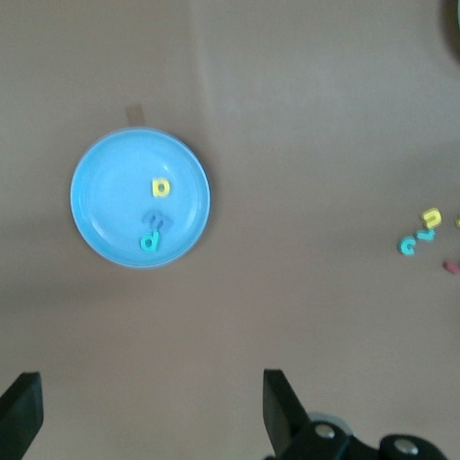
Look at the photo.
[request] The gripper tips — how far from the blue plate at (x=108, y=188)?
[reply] 16.2in
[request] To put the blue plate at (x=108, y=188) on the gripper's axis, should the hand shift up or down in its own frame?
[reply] up
